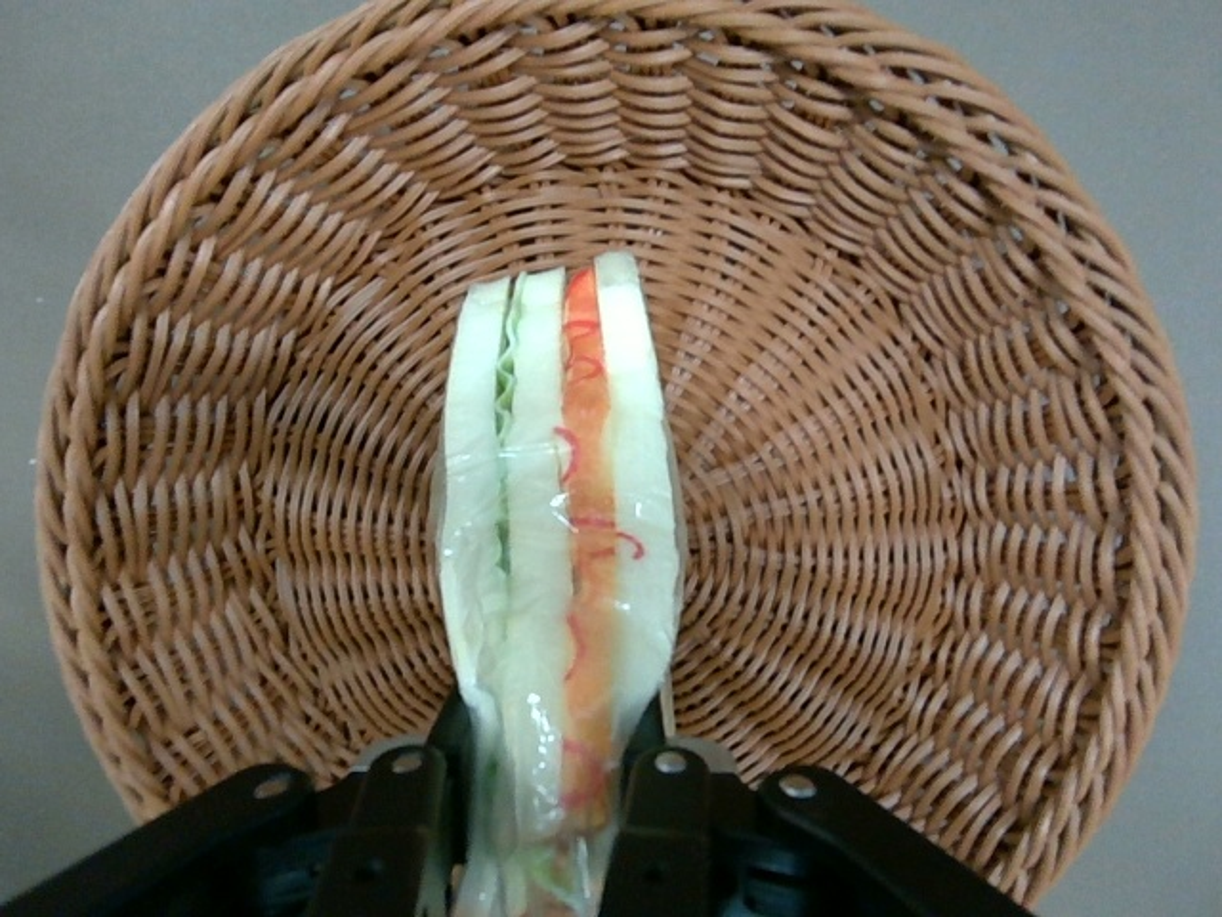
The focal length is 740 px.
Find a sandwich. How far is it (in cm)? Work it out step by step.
Location: (562, 575)
Edge pixels: (440, 584), (680, 584)
Span in the image = 680 - 440 = 240 px
Physical span ≈ 4.6 cm
Depth = focal length * physical span / span in the image = 740 * 4.6 / 240 = 14.2 cm
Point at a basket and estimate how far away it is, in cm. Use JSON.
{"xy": [917, 383], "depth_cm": 21.9}
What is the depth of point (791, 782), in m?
0.110
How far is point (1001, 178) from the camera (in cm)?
16.5
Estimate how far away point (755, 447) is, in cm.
22.3
